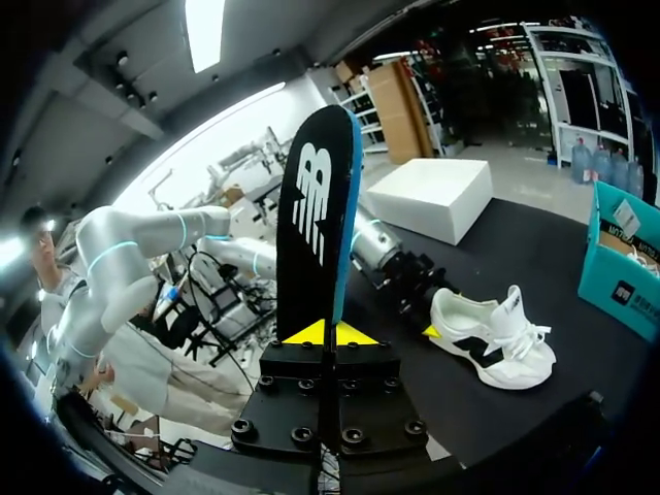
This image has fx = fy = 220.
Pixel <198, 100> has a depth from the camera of 325.0 cm.
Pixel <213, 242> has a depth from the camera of 58.8 cm.
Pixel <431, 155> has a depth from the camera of 306.3 cm.
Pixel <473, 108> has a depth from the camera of 356.2 cm.
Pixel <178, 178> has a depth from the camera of 361.3 cm.
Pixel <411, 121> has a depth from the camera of 283.4 cm.
